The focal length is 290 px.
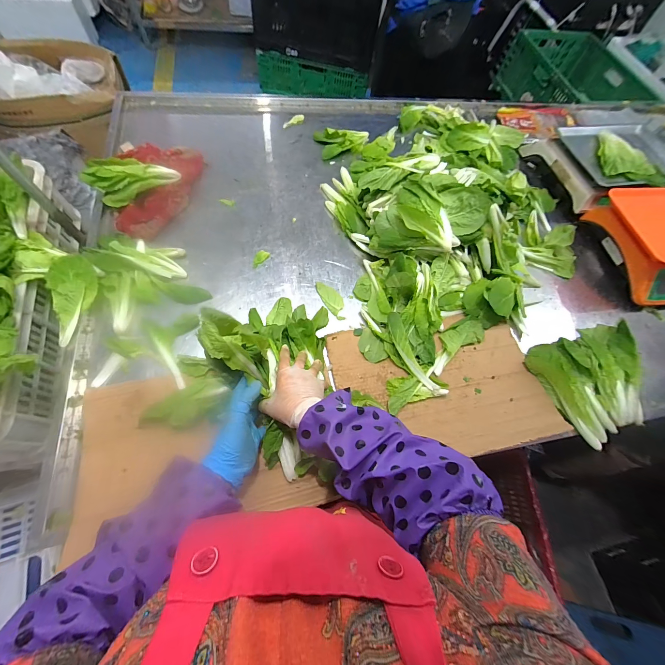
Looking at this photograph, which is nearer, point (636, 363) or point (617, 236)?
point (636, 363)

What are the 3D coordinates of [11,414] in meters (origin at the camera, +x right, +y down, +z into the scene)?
(-0.499, 0.128, 0.453)

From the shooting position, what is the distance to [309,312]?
62.3cm

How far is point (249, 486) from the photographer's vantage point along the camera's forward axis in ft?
1.498

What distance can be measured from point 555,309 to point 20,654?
37.04 inches

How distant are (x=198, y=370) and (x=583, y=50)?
1980 millimetres

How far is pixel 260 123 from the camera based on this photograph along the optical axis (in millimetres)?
840

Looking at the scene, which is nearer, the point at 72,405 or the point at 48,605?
the point at 48,605

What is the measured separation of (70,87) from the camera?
51.06 inches

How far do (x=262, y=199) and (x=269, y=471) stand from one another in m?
0.630

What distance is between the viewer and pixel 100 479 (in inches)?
17.40

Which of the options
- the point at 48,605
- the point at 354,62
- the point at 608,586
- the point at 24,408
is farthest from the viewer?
the point at 354,62

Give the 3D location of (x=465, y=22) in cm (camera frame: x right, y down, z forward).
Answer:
(46.0, -107.4, 100.5)

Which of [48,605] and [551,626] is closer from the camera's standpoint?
[551,626]

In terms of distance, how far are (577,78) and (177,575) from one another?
81.08 inches

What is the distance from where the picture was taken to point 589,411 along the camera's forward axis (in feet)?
1.785

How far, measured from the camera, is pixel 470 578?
0.211m

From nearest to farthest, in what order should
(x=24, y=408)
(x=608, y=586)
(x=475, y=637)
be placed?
(x=475, y=637) < (x=24, y=408) < (x=608, y=586)

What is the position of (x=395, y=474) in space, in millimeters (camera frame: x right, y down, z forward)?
(65, 147, 300)

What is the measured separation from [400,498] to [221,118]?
3.369ft

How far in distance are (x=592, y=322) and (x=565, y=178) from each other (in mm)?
402

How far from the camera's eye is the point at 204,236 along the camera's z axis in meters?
0.669

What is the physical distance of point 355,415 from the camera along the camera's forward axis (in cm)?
37.0
